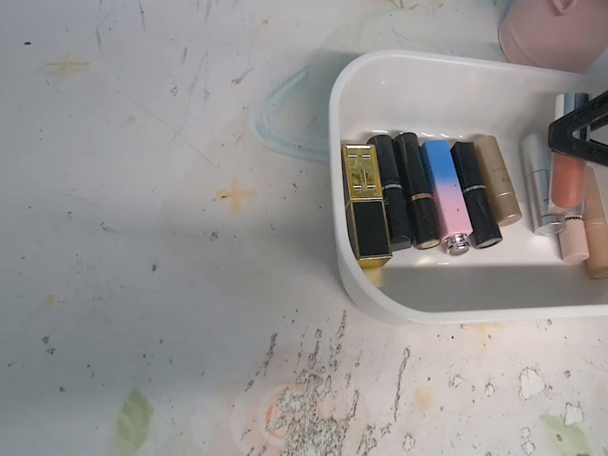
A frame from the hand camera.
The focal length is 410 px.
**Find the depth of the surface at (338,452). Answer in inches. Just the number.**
9.2

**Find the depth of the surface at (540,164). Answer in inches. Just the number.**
11.6

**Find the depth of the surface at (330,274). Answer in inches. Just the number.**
10.6

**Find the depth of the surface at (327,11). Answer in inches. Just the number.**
13.8

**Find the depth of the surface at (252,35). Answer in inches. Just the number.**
13.1

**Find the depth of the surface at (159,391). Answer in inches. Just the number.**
9.4

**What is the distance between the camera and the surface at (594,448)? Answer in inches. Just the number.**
9.4

